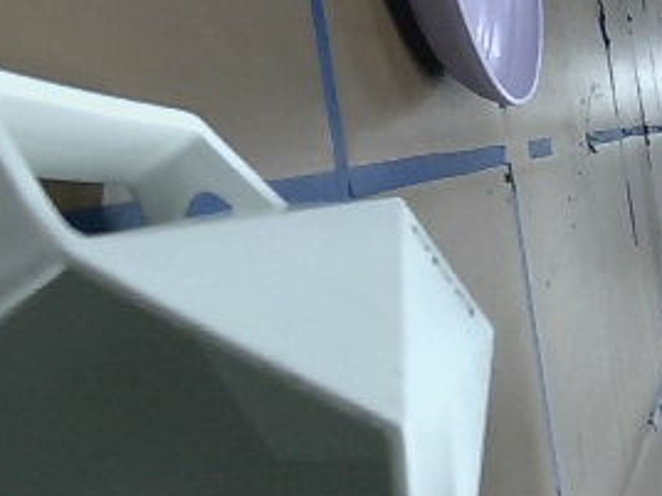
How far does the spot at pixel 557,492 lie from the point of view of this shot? 57.5 centimetres
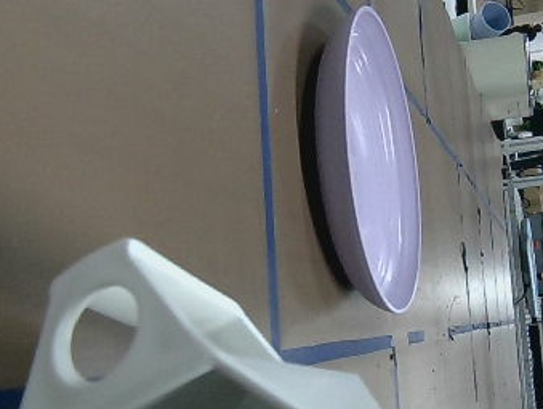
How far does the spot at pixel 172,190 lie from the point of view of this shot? 27.3 centimetres
